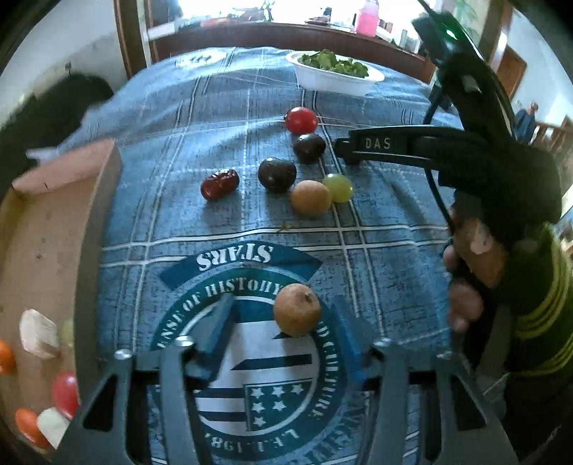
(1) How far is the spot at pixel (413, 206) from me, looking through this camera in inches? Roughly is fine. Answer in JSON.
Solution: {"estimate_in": 7}
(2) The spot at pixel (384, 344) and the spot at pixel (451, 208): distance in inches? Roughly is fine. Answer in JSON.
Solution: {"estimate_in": 4}
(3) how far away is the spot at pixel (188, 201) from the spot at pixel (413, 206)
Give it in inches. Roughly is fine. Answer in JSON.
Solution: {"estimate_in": 8}
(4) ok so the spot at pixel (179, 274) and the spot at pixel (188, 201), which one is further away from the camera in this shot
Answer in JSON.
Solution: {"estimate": "spot at pixel (188, 201)"}
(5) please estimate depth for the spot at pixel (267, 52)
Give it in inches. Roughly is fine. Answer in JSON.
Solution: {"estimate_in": 15}
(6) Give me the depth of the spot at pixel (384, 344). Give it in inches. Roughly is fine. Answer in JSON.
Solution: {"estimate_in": 3}
